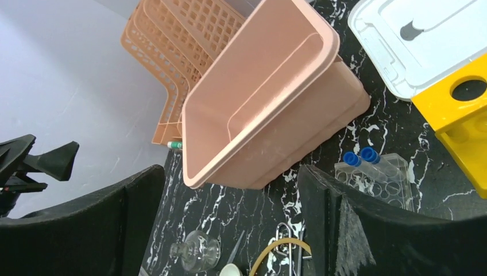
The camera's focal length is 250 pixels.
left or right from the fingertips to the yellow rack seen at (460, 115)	Right.
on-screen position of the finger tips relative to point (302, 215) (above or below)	Above.
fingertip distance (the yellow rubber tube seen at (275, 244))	0.277 m.
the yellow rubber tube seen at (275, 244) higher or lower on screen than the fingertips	Lower.
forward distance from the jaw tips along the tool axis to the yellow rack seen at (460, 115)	0.050 m.
